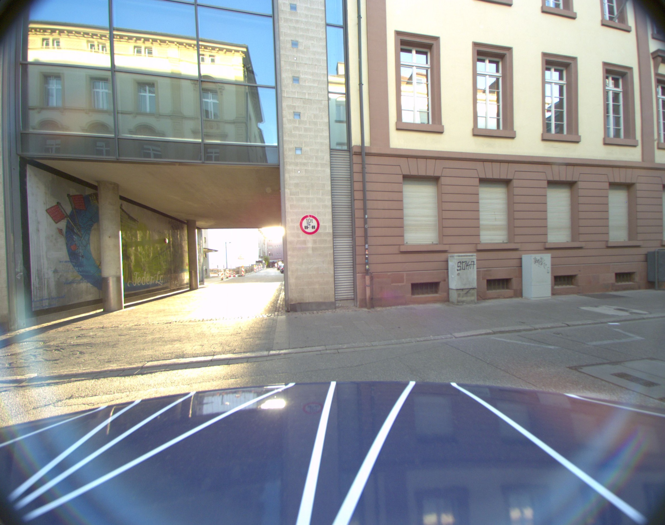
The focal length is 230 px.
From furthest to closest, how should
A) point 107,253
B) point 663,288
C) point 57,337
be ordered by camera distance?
point 663,288
point 107,253
point 57,337

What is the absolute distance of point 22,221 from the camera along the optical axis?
565cm

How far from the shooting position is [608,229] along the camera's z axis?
8.49 meters

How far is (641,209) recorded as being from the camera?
8.79 m

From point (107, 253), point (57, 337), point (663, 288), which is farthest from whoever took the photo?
point (663, 288)

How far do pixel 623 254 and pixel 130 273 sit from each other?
62.7ft

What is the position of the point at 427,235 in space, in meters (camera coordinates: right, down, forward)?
(2.99, -0.96, 7.49)

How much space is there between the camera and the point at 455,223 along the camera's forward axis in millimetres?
7390

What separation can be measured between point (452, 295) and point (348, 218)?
396 centimetres

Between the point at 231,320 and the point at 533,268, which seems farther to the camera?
the point at 533,268

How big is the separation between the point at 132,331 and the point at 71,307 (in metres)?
3.03

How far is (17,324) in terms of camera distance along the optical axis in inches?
217

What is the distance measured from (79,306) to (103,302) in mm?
559

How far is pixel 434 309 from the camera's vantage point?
23.4 feet

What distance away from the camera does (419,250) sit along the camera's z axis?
281 inches

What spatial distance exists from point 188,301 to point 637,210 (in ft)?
59.5

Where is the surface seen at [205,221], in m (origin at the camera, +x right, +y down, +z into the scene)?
(-7.75, -2.64, 14.10)

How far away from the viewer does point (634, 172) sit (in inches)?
343

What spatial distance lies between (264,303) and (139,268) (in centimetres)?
585

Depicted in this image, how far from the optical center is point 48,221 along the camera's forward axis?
6323 millimetres

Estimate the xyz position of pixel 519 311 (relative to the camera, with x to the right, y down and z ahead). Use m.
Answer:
(5.30, 1.34, 6.68)

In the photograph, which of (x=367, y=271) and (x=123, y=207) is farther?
(x=123, y=207)

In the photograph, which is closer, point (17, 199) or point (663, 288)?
point (17, 199)
